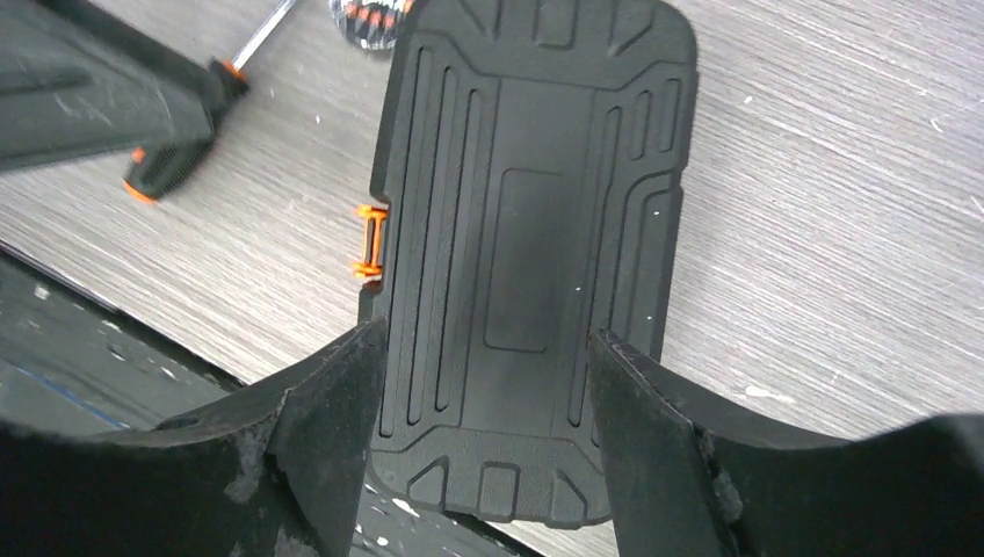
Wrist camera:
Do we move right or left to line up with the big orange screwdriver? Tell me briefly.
Confirmed: left.
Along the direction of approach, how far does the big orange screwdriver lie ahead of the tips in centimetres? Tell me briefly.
I'd say 15.6 cm.
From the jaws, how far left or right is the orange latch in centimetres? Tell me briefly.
5.7 cm to the left, approximately.
